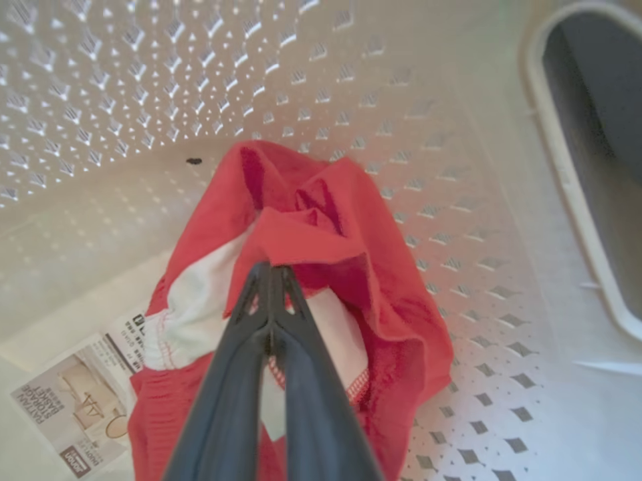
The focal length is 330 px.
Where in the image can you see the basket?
(57, 101)

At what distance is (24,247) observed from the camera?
0.133m

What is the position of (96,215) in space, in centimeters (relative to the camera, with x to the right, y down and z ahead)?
(-10.6, -1.2, 14.4)

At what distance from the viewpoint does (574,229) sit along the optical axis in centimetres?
9.9

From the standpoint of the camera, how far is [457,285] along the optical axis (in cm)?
13.8

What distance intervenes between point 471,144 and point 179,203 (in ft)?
0.421

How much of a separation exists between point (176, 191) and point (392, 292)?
111mm

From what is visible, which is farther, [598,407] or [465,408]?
[465,408]

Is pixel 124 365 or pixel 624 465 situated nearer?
pixel 624 465

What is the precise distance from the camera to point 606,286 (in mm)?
101

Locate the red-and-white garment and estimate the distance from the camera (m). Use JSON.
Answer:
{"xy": [339, 220], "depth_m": 0.120}

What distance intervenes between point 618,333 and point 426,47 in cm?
10.0

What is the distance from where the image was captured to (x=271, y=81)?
11.5 cm

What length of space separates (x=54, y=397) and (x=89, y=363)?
0.022 meters

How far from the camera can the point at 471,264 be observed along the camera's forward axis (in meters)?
0.129

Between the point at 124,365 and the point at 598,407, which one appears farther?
the point at 124,365

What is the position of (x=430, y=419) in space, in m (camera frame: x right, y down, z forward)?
(0.050, 0.084, 0.161)

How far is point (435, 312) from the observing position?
0.141m

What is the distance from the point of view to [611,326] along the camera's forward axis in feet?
0.341
